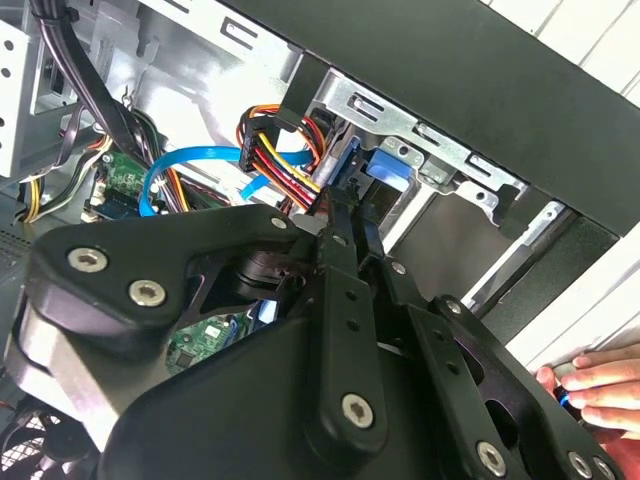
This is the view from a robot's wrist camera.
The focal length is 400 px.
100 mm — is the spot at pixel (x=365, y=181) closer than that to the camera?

no

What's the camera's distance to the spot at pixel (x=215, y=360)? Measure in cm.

Around 7.2 cm.

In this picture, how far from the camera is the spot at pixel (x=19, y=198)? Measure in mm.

350 mm.

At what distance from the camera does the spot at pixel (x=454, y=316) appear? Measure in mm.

The spot at pixel (x=454, y=316) sits about 117 mm away.

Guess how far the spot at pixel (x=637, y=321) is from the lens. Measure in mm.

Depth: 371 mm.

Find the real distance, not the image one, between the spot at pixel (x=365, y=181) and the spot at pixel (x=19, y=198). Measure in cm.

I'd say 34.2 cm.

